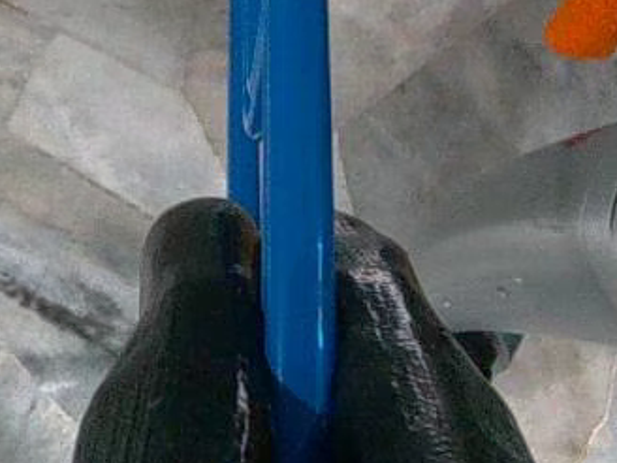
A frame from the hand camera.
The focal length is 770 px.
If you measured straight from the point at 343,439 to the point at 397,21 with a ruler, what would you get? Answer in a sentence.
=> I'd say 100.6 centimeters.
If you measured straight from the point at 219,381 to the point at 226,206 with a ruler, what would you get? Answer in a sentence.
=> I'd say 2.9 centimeters.
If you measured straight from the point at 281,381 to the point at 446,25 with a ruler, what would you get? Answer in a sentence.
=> I'd say 102.8 centimeters.
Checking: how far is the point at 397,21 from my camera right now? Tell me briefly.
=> 101.7 centimeters.
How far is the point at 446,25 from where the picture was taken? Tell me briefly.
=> Maybe 103.4 centimeters.
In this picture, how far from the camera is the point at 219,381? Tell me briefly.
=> 6.1 centimeters or so.
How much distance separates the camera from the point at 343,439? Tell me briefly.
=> Close to 6.2 centimeters.
